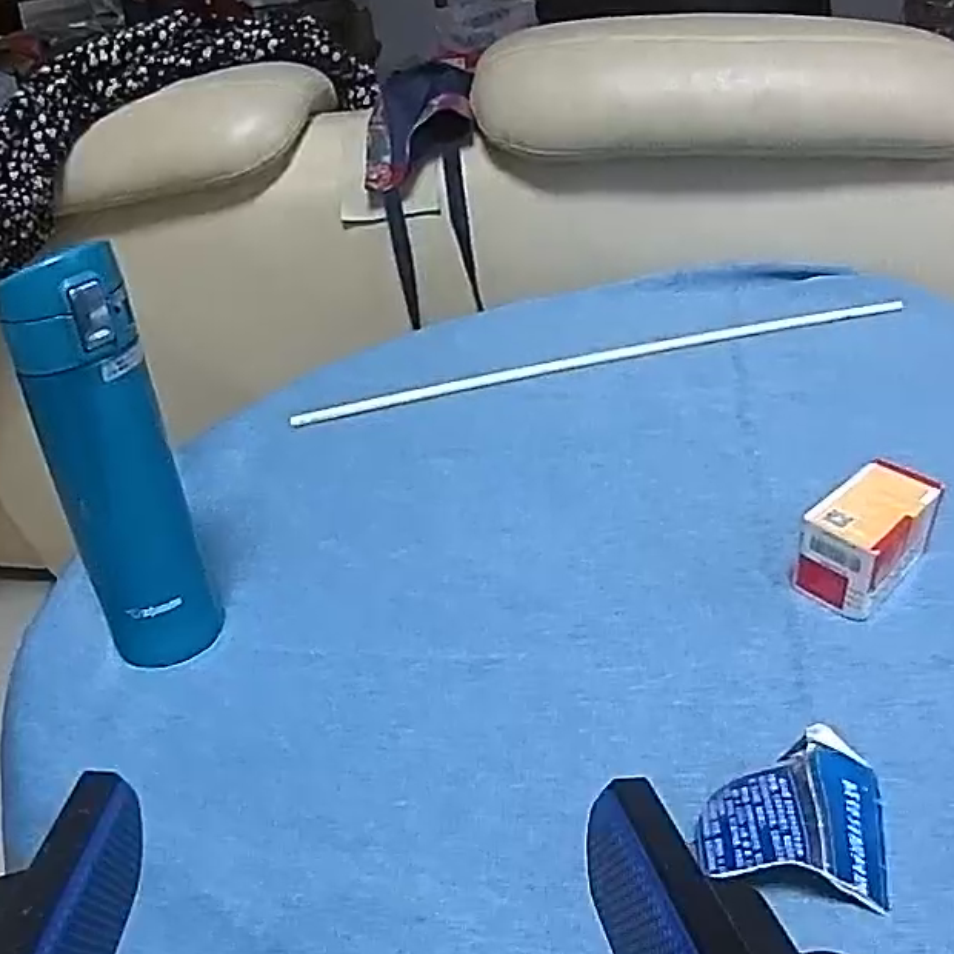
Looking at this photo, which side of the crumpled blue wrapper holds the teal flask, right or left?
left
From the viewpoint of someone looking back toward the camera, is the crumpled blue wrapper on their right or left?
left
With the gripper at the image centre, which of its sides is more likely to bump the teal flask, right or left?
left
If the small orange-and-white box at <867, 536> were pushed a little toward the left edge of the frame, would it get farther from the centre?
no
